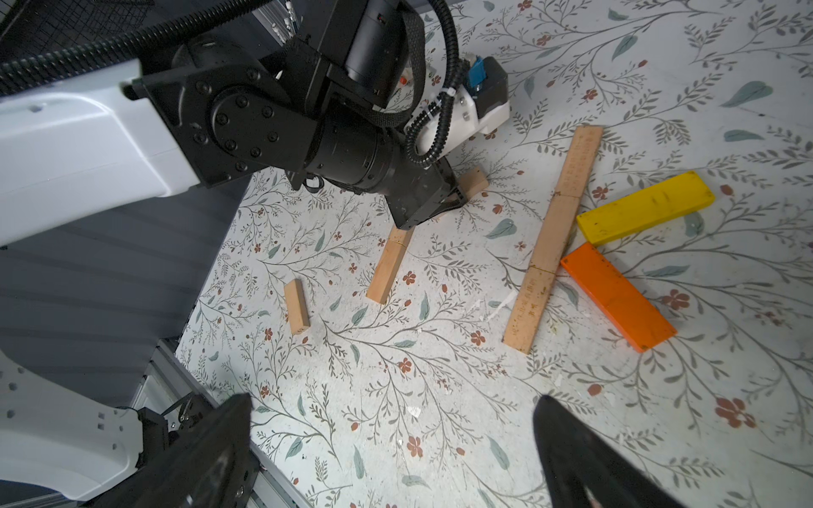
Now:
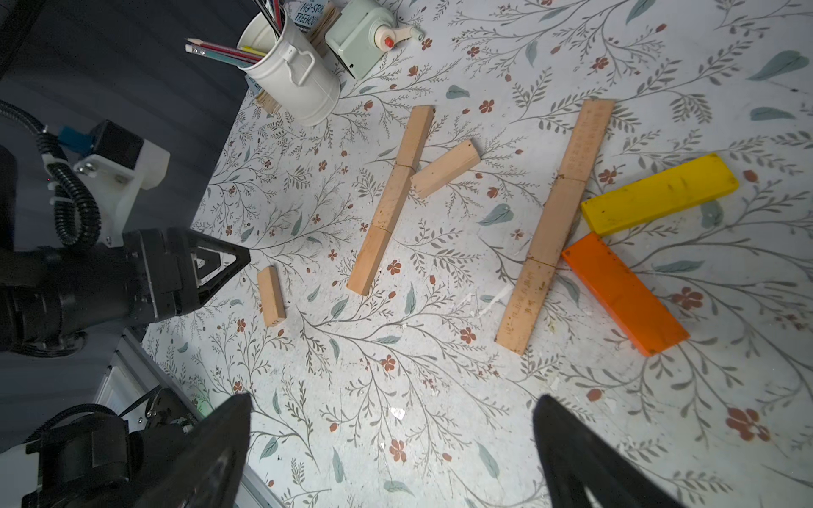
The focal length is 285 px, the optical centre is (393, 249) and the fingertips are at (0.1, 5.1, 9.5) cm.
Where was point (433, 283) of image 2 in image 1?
[445, 291]
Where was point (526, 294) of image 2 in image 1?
[529, 298]
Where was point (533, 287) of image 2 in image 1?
[535, 292]
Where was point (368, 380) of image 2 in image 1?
[386, 382]
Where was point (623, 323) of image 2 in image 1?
[618, 323]
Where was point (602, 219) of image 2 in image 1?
[595, 231]
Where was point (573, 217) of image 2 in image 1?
[570, 229]
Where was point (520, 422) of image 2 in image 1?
[527, 416]
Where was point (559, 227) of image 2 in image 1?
[557, 238]
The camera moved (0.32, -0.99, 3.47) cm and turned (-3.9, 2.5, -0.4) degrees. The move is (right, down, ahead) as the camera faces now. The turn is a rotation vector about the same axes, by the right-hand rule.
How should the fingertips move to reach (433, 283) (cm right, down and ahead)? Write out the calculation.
Match in image 1: (445, 291)
Lens distortion: small
With the camera's turn undone = (445, 291) rotated by (3.9, -2.5, 0.4) degrees = (432, 271)
Parallax in y = 271 - 283 = -12 px
Pixels from centre = 271 - 249 = 22 px
Depth = (focal length * move down - pixels from centre * move ahead) / parallax = (285 * (-0.99) - 22 * 3.47) / (-12) = (-282.15 - 76.34) / (-12) = -358.49 / (-12) = 29.9 cm
Right of the camera: about 4.1 cm
Down from the camera: about 3.3 cm
Offset = (right, down, depth) - fingertips = (4.1, 3.3, 29.9) - (0.1, 5.1, 9.5) = (4.0, -1.8, 20.4) cm
Between the fingers? no
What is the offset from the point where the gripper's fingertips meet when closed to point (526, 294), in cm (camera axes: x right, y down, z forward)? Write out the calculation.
Match in image 1: (529, 298)
Lens distortion: small
With the camera's turn undone = (529, 298) rotated by (3.9, -2.5, 0.4) degrees = (513, 278)
Parallax in y = 278 - 294 = -16 px
Pixels from centre = 278 - 249 = 29 px
Depth = (focal length * move down - pixels from centre * move ahead) / parallax = (285 * (-0.99) - 29 * 3.47) / (-16) = (-282.15 - 100.63) / (-16) = -382.78 / (-16) = 23.9 cm
Right of the camera: about 11.2 cm
Down from the camera: about 3.5 cm
Offset = (right, down, depth) - fingertips = (11.2, 3.5, 23.9) - (0.1, 5.1, 9.5) = (11.1, -1.6, 14.4) cm
Between the fingers? no
